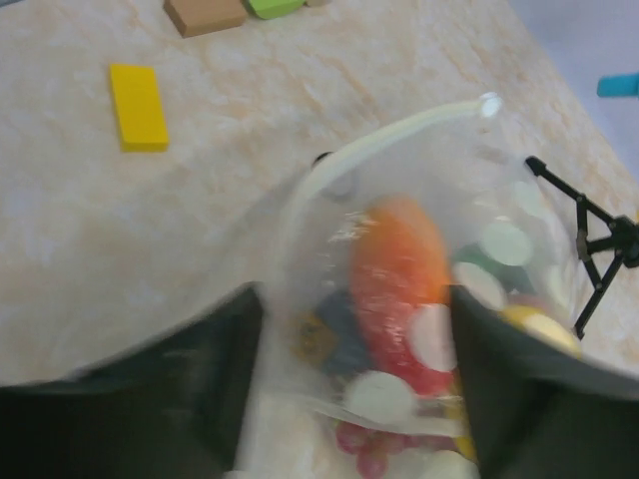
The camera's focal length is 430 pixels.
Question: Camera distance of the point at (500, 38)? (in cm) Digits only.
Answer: 50.4

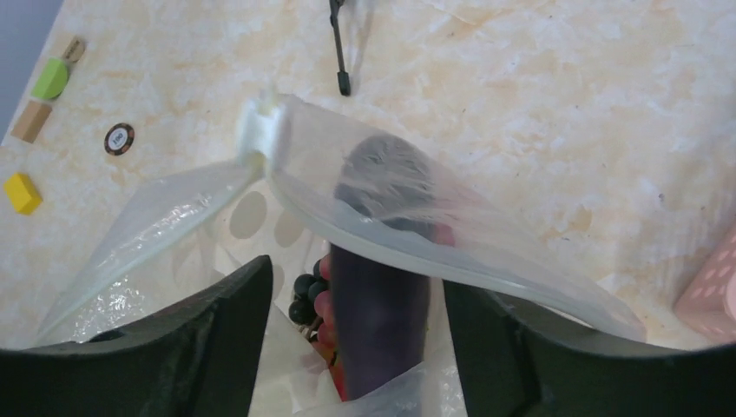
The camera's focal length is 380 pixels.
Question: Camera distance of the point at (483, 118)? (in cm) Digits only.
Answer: 32.4

